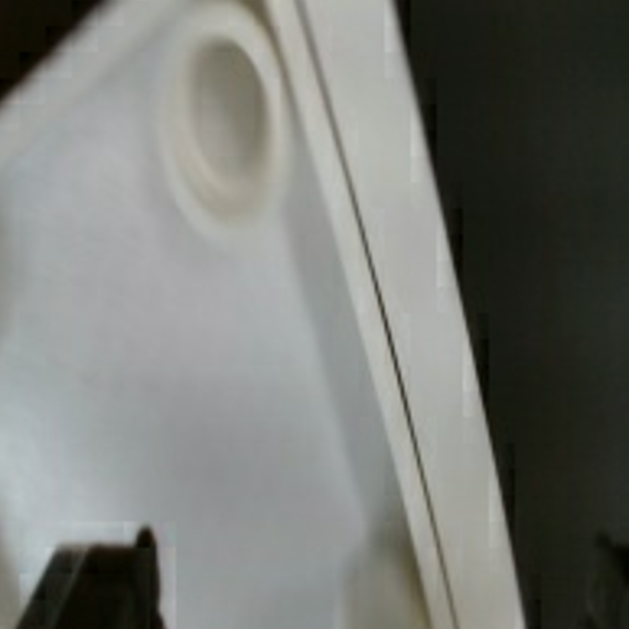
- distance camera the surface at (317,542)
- It's 18.9 cm away.
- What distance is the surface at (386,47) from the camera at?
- About 13.1 cm from the camera.
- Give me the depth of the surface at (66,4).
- I'd estimate 14.8 cm.
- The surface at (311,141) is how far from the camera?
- I'd estimate 13.5 cm.
